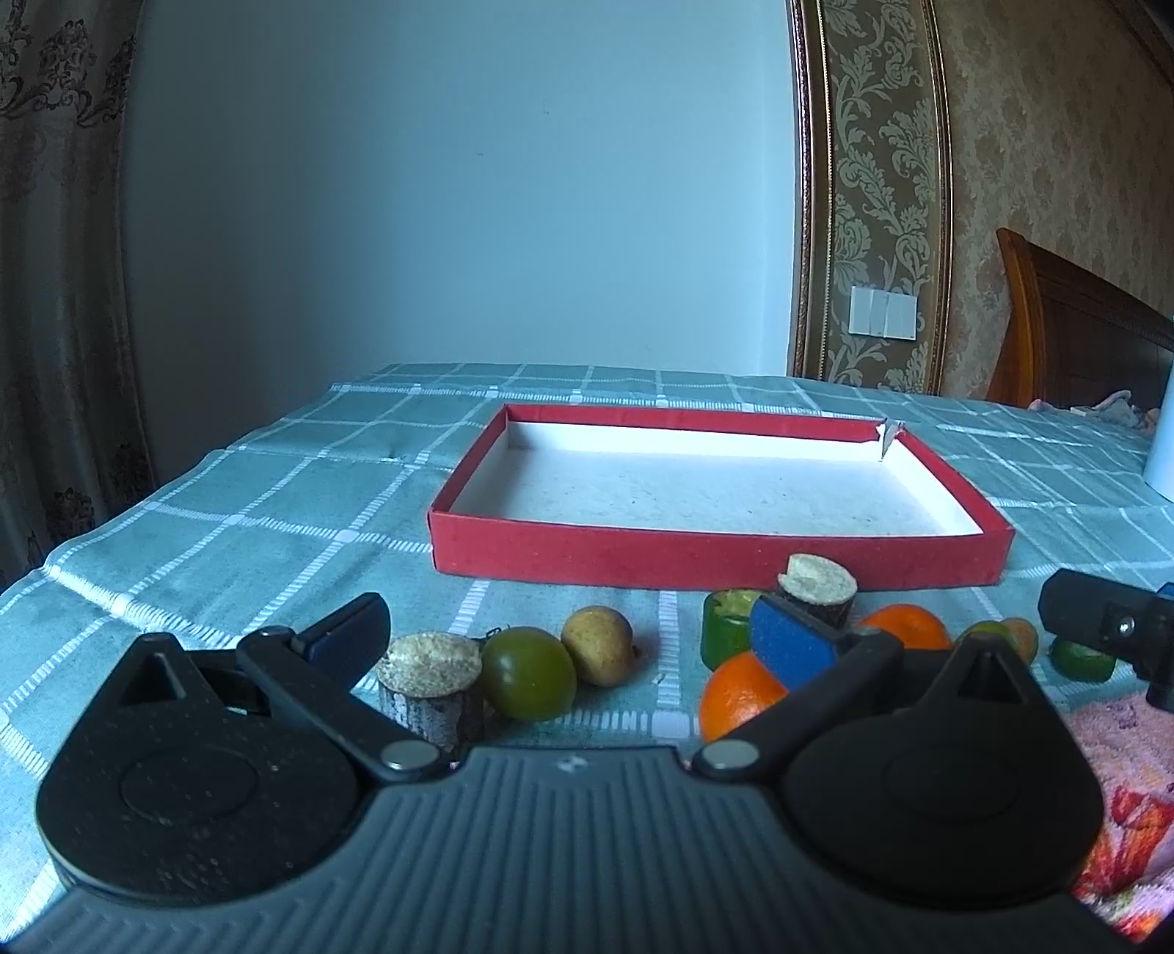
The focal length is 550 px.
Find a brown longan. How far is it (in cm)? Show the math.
Location: (598, 643)
Endpoints: (583, 606), (621, 685)
Apparent span = √((621 − 583)² + (685 − 606)²) = 88 px
Real span ≈ 3.2 cm
Distance = focal length × real span ÷ apparent span = 550 × 3.2 ÷ 88 = 20.0 cm
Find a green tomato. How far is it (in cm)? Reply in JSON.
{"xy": [529, 671], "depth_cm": 16.8}
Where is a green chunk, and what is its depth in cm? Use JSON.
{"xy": [726, 624], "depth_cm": 18.9}
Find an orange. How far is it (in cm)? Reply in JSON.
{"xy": [738, 698], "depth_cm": 15.0}
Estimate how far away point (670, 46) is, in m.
0.751
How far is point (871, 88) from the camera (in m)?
0.740
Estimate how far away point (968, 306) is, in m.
0.979
